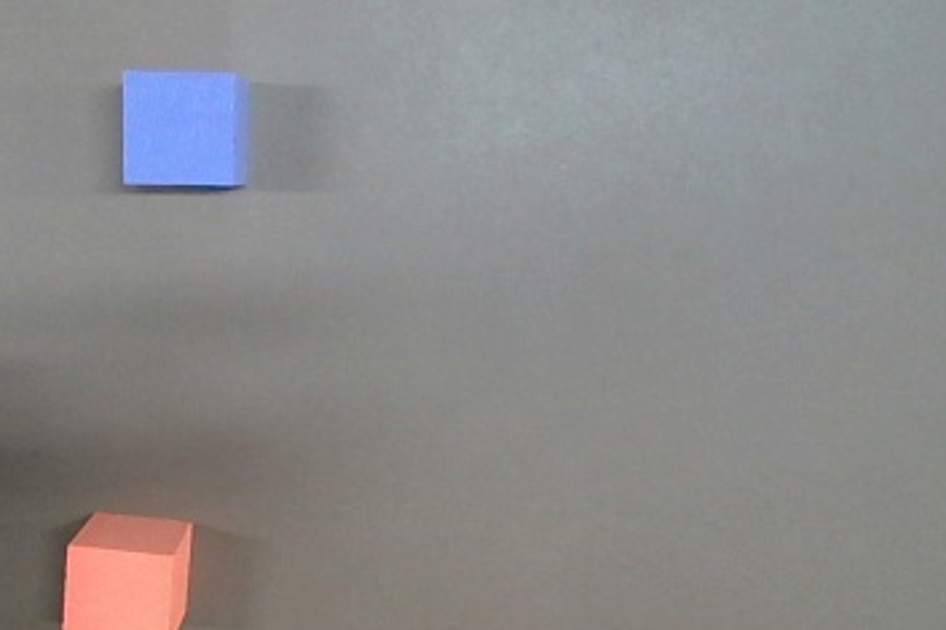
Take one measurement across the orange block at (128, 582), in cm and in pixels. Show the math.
Physical span ~ 6.9 cm
Opposite edges: (65, 576), (185, 589)
Span in the image = sqrt((185 - 65)**2 + (589 - 576)**2) = 121 px
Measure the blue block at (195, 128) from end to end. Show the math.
Physical span ~ 6.6 cm
Opposite edges: (124, 128), (247, 128)
Span in the image = 247 - 124 = 123 px
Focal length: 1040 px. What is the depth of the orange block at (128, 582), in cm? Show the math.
Distance = focal length * physical span / span in the image = 1040 * 6.9 / 121 = 59.3 cm
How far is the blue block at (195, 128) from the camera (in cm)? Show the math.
Distance = focal length * physical span / span in the image = 1040 * 6.6 / 123 = 55.8 cm
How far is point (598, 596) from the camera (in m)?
0.65
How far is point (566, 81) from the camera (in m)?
0.60
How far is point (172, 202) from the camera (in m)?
0.62
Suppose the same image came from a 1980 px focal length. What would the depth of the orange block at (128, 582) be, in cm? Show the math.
Distance = focal length * physical span / span in the image = 1980 * 6.9 / 121 = 112.9 cm
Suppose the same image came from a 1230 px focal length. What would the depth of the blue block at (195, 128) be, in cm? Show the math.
Distance = focal length * physical span / span in the image = 1230 * 6.6 / 123 = 66.0 cm
